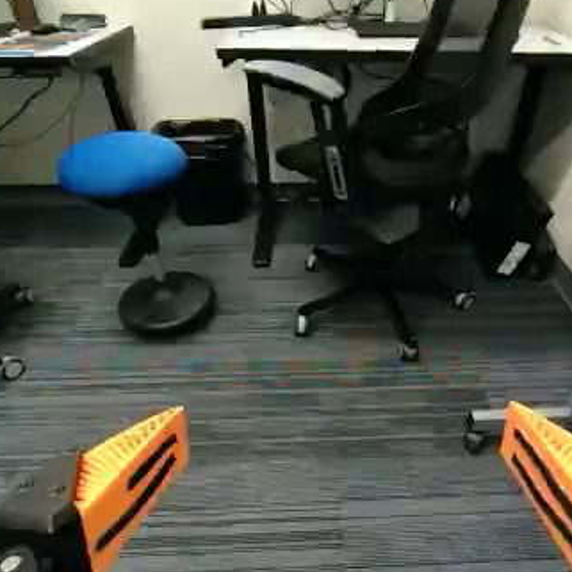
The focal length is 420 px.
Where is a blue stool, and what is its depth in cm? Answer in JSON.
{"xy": [127, 171], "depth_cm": 107.8}
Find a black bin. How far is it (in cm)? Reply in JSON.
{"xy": [209, 193], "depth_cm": 191.8}
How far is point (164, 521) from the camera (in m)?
0.984
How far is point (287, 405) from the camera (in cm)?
124.0
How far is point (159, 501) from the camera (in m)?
1.016
